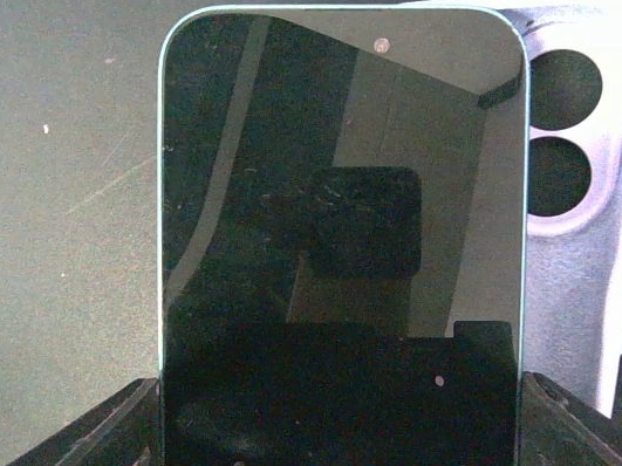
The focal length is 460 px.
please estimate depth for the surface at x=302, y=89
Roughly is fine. ~88 mm
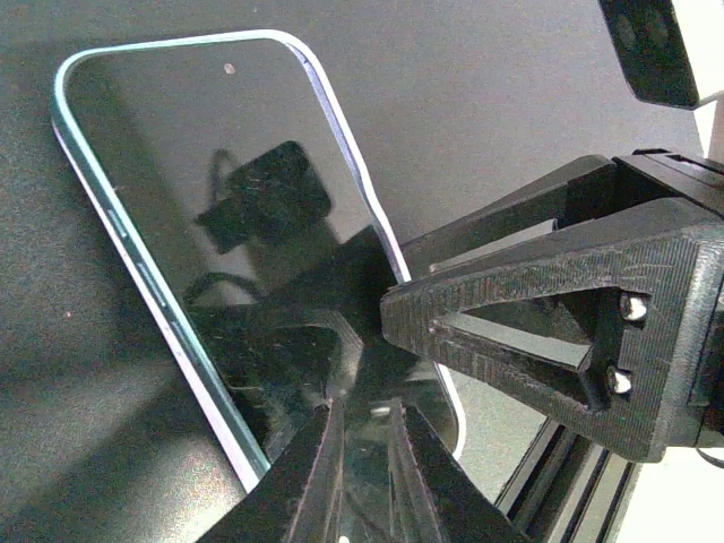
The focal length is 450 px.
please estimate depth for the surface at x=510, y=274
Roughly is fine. ~110 mm
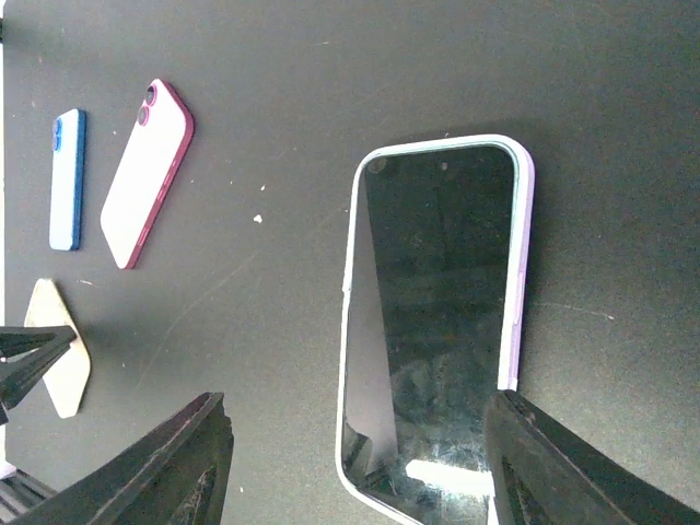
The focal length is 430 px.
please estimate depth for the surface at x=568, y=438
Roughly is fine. ~68 mm
